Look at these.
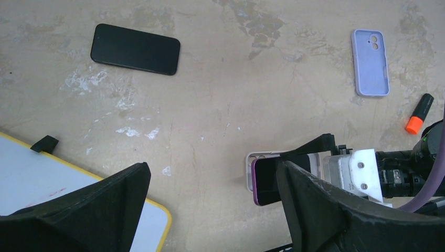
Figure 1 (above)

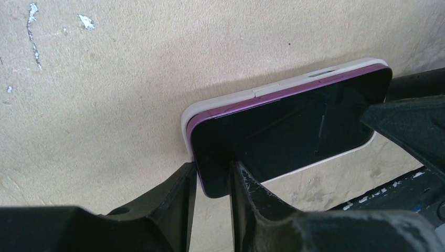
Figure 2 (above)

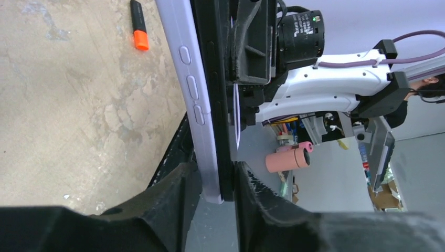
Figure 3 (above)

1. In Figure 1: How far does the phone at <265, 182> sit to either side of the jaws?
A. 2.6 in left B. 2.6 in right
B. 2.6 in right
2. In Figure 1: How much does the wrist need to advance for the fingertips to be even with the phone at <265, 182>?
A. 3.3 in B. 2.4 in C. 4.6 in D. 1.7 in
A. 3.3 in
